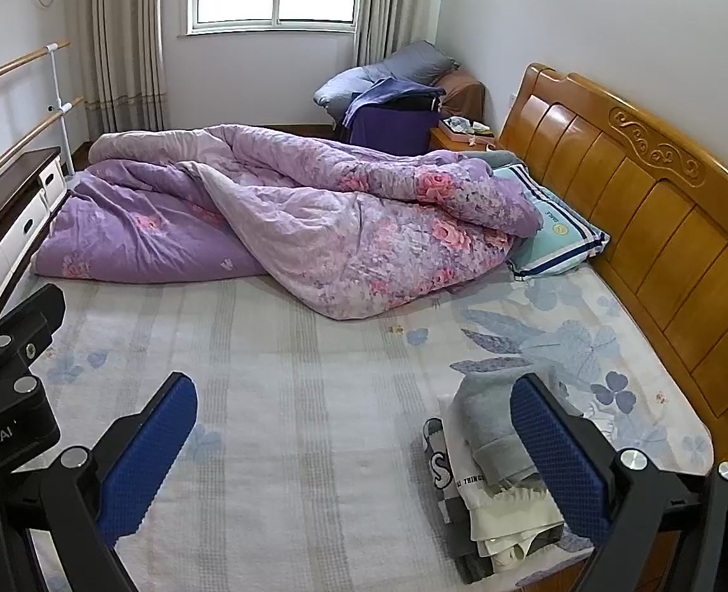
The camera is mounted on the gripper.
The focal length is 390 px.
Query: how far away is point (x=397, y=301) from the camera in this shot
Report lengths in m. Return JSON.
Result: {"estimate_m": 1.066}
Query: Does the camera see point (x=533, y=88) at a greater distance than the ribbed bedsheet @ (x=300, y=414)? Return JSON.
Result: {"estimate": true}
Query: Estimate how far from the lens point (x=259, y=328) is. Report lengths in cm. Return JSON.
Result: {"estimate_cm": 98.9}
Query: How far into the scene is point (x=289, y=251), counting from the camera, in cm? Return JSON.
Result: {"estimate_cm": 106.3}
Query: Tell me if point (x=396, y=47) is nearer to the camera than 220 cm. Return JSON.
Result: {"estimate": false}
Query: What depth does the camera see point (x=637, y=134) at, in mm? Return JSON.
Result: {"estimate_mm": 1070}
